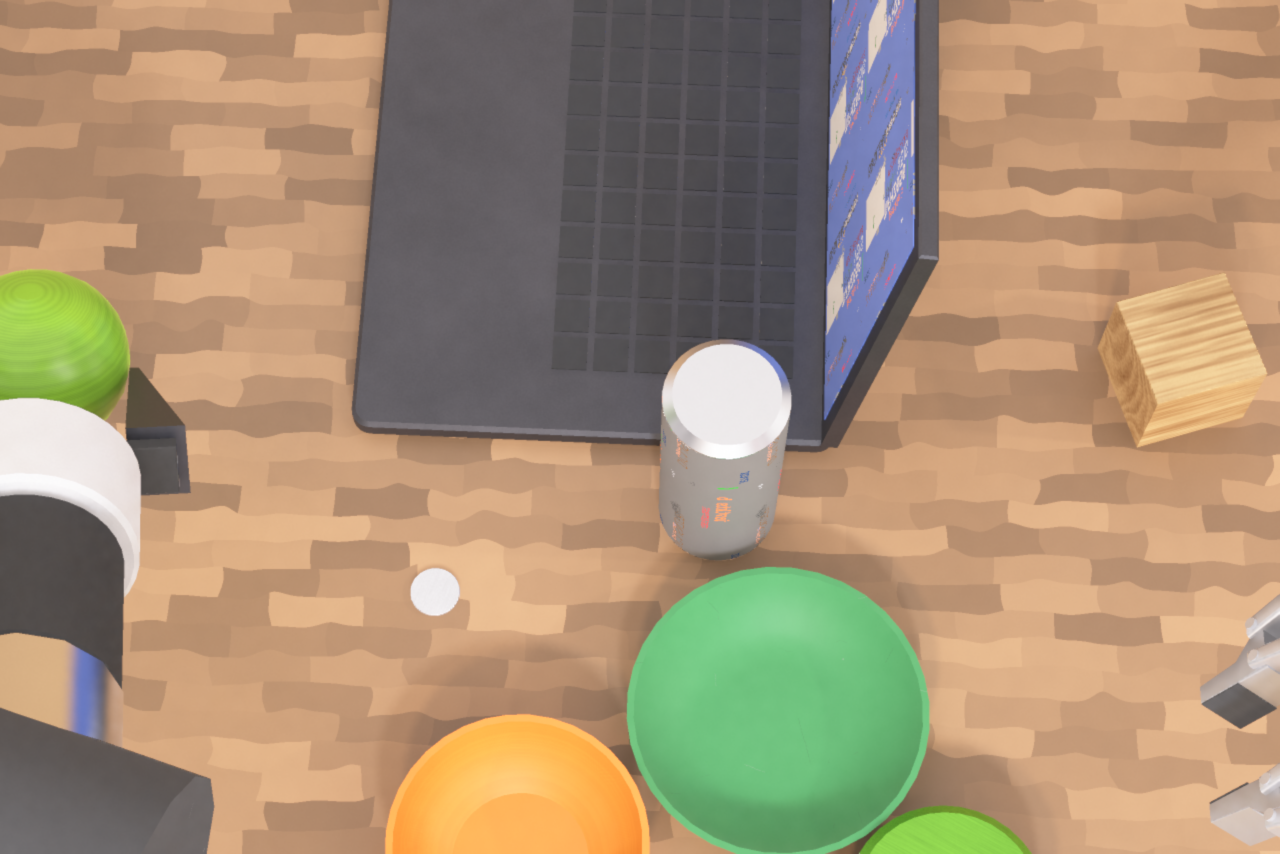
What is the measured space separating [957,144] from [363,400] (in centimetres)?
31.3

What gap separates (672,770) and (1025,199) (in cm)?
33.1

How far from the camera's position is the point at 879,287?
1.090 meters

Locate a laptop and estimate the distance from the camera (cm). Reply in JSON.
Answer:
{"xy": [641, 208], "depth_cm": 124.5}

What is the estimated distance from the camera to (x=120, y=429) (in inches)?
47.80

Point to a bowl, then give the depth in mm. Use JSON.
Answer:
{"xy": [778, 712], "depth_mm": 1161}

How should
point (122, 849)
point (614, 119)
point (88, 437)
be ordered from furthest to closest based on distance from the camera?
point (614, 119) → point (88, 437) → point (122, 849)

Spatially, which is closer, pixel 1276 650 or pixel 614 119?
pixel 1276 650

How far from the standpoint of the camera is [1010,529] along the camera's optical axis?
1198 millimetres

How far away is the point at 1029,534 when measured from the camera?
119.7 centimetres

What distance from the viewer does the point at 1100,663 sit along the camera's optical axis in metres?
1.174

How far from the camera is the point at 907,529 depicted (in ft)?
3.929

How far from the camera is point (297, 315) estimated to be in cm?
123.6

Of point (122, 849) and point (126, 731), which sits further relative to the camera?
point (126, 731)

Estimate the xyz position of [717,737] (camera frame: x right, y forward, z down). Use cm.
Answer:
(3.4, 115.6, 13.6)

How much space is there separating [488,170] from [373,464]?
0.506 feet

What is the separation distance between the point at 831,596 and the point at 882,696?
0.049 metres

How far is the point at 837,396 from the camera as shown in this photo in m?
1.169

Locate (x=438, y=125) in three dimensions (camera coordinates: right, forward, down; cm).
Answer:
(-9.6, 126.1, -14.4)
